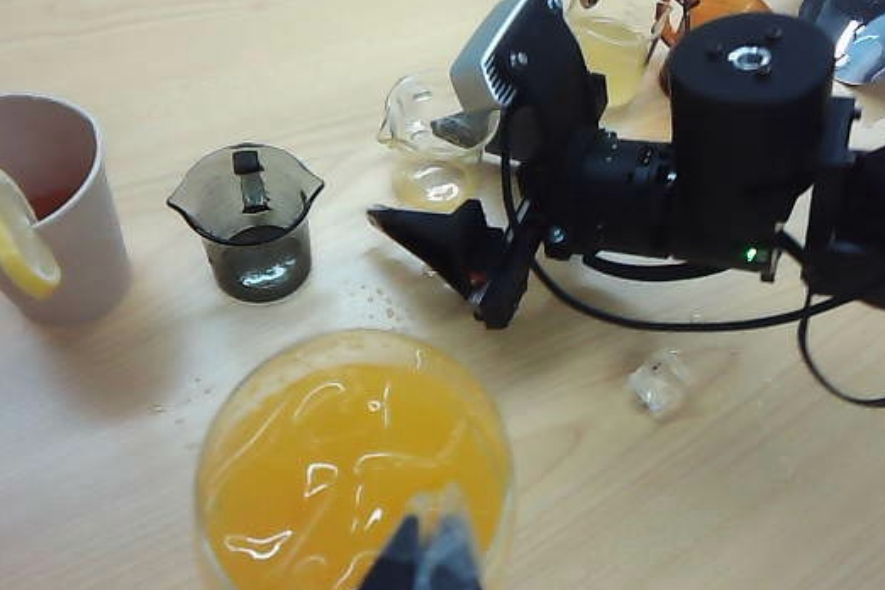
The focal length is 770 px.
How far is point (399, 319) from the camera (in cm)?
40.2
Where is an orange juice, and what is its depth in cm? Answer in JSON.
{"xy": [319, 455], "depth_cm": 18.6}
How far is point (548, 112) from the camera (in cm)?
32.1
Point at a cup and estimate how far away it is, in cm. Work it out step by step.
Location: (39, 138)
Edge pixels: (3, 93), (51, 322)
Apparent size = sqrt((51 - 3)^2 + (322 - 93)^2) = 234 px
Actual size ≈ 10.7 cm
Depth = focal length * actual size / apparent size = 770 * 10.7 / 234 = 35.2 cm
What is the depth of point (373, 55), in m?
0.507
